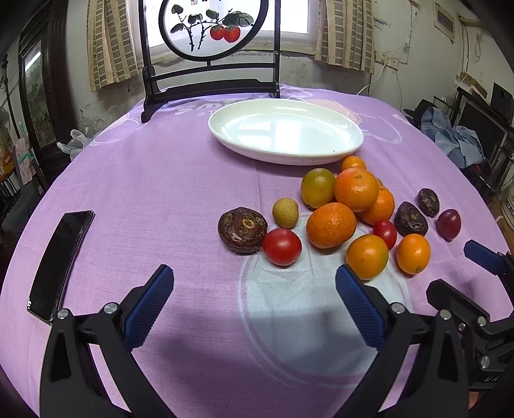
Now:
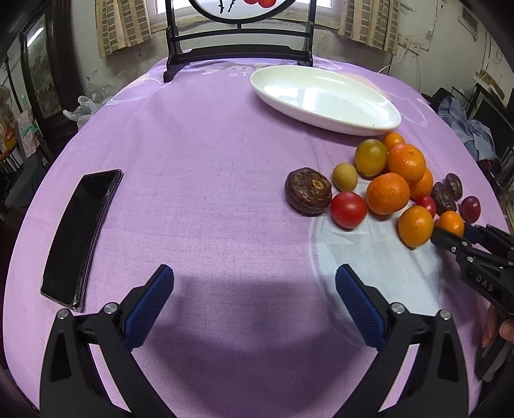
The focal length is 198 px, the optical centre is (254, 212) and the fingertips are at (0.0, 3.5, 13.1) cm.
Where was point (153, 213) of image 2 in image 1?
[114, 252]
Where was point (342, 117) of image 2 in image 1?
[296, 149]
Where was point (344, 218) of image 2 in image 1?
[276, 256]
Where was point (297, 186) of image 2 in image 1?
[226, 227]
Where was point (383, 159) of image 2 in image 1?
[329, 188]
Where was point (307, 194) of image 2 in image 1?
[235, 235]
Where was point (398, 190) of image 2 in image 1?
[336, 222]
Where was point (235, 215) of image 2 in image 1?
[175, 255]
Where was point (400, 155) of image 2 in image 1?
[344, 182]
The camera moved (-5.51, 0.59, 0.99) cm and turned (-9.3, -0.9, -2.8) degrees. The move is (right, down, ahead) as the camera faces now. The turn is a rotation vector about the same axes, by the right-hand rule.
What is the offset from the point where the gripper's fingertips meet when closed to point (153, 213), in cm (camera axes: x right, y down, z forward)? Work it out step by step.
In image 1: (114, 252)
Lens distortion: too large to triangulate
Depth ≈ 16.2 cm
Right of the camera ≈ -9.0 cm
Down from the camera ≈ 0.2 cm
From the fingertips = (right, down, depth) - fingertips = (-9.0, 0.2, 16.2) - (0.0, 3.5, 13.1) = (-9.0, -3.3, 3.1) cm
Would the fingertips close on that exact spot? no
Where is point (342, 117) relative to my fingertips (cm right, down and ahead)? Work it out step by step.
In image 1: (296, 149)
Lens distortion: too large to triangulate
Depth ≈ 25.2 cm
Right of the camera ≈ 13.4 cm
Down from the camera ≈ -14.2 cm
From the fingertips = (right, down, depth) - fingertips = (13.4, -14.2, 25.2) - (0.0, 3.5, 13.1) = (13.4, -17.7, 12.1) cm
Would the fingertips close on that exact spot? no
